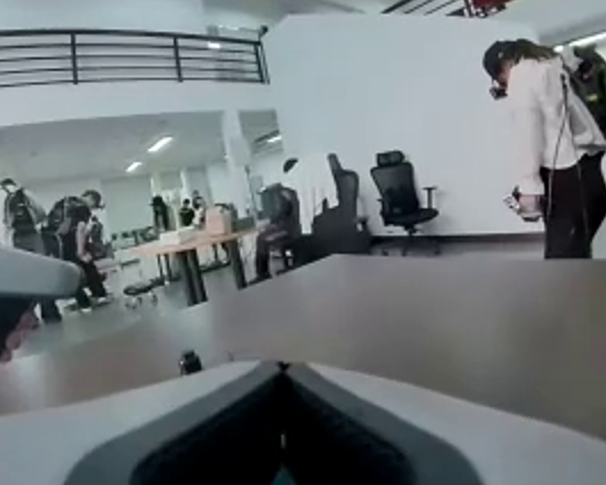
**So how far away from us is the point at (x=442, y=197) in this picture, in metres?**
3.60 m or so.

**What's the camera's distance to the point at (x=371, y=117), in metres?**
3.92 m, roughly.

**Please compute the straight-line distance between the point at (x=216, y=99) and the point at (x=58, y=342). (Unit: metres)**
I get 3.65 m.

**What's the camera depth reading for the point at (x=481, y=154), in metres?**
Estimated at 3.18 m.

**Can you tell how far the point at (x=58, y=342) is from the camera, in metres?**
Somewhere near 2.76 m.

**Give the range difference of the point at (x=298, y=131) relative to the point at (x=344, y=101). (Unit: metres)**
Something like 0.72 m.

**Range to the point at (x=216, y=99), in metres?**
It's 4.56 m away.

